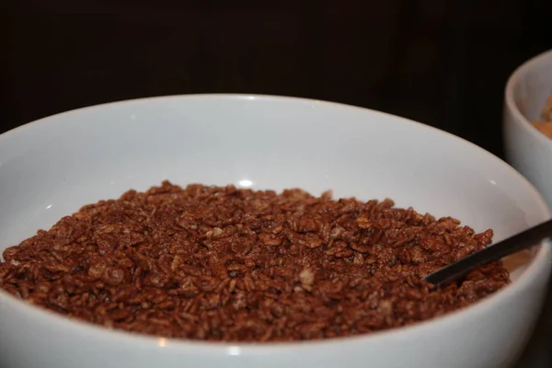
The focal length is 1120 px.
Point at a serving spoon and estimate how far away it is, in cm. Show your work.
Location: (492, 253)
Endpoints: (428, 281), (551, 227)
Size in the image = √((551 - 428)² + (281 - 227)²) = 134 px
True size ≈ 6.5 cm
Depth = focal length · true size / size in the image = 1120 · 6.5 / 134 = 54.3 cm
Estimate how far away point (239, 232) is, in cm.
60.8
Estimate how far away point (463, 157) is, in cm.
64.2
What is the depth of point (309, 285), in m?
0.540
